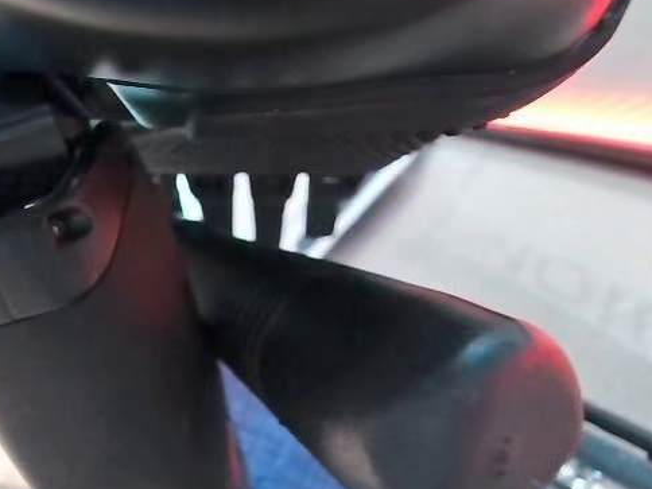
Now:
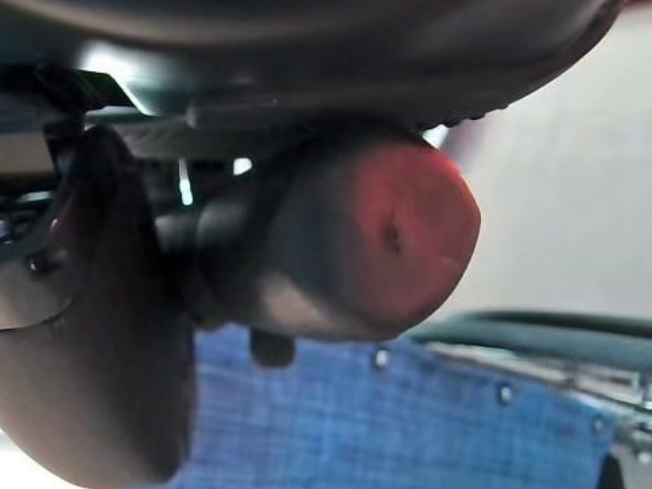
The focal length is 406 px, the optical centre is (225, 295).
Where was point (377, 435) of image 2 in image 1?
hidden
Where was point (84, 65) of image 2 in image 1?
on the gripper
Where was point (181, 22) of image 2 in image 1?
on the gripper
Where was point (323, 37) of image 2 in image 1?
on the gripper
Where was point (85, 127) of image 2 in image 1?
on the gripper
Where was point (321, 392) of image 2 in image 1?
hidden
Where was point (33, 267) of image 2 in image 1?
on the gripper
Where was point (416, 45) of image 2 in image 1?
on the gripper
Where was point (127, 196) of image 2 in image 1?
on the gripper
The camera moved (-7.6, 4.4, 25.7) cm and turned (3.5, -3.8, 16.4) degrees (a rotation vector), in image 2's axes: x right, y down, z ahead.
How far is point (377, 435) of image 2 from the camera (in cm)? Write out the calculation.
In image 1: hidden, so can't triangulate
Estimated depth ≈ 21.7 cm
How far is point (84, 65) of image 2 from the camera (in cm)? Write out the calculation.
In image 1: it moves with the camera, so can't triangulate
Estimated depth ≈ 4.7 cm
